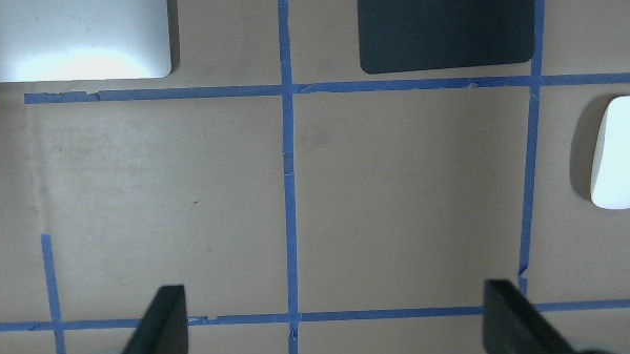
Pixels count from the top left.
The white mouse has a depth from the camera of 480 mm.
The arm's lateral step to align the jaws with the white mouse is 297 mm right.
